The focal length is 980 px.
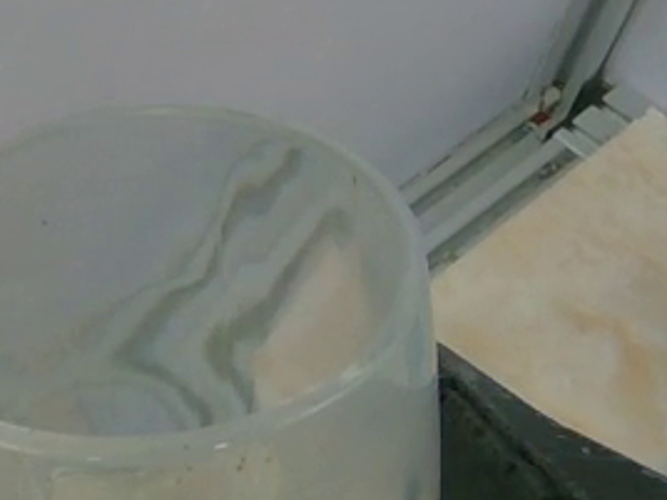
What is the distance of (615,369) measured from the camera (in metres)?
0.487

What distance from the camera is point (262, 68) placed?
383mm

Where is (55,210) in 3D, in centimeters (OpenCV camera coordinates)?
(-4.1, -0.6, 14.1)

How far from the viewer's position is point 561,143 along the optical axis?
59.7 centimetres

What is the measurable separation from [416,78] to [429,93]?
0.99 inches

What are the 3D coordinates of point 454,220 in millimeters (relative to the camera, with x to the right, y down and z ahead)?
(64, -17, 555)

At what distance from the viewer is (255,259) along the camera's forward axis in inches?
5.80

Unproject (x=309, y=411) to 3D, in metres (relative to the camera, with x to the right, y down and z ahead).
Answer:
(-0.003, 0.016, 0.096)

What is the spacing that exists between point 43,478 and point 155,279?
62mm

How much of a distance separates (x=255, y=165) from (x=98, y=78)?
0.180 metres

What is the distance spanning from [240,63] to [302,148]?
0.234 meters

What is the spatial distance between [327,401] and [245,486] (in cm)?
1.2

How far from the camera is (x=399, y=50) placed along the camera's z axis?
1.531 ft

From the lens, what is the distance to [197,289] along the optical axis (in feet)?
0.491

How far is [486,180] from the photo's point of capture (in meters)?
0.587

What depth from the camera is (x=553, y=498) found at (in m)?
0.093

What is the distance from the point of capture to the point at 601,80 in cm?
63.0
